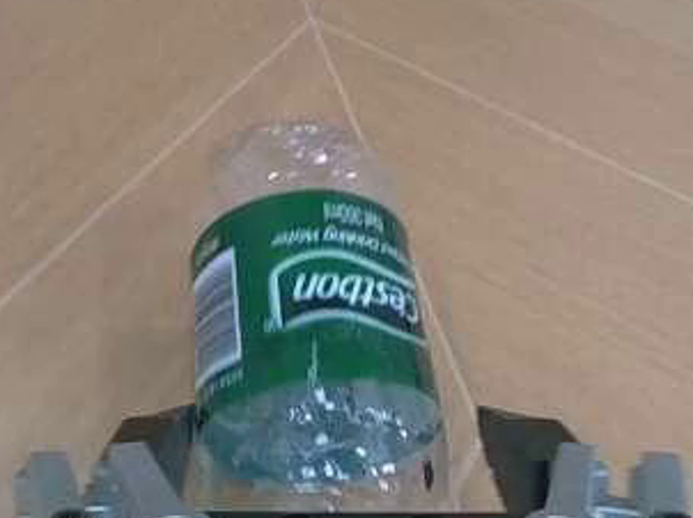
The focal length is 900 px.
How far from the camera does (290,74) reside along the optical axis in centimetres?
35.2

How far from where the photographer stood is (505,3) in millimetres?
409

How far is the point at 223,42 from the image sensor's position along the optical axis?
357mm

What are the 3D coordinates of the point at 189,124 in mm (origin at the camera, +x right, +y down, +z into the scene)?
(-57, -49, 325)

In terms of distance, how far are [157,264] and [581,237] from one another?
148 mm

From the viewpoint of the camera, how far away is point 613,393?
28.1 centimetres

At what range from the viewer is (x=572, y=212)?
1.078ft

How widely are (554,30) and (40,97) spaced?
22.4 centimetres

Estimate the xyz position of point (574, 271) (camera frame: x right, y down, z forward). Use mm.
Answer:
(77, 4, 310)

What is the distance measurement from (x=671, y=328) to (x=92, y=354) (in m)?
0.18

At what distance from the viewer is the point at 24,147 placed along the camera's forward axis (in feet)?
0.99

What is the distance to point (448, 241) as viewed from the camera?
0.31 m

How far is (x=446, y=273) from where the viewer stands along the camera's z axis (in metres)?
0.30

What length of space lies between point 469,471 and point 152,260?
0.12 m

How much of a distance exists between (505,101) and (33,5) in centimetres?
19.4

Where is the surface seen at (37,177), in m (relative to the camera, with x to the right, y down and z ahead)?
(-0.103, -0.027, 0.295)

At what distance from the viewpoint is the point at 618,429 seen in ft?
0.89
